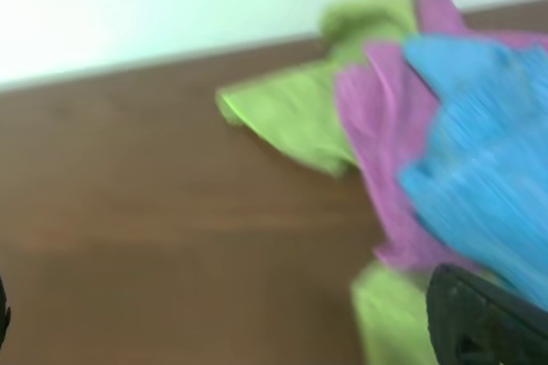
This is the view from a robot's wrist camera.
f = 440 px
How far apart are the fingertips and the blue cloth located at (524, 187), in inches? Leave out the unit.
=> 8.6
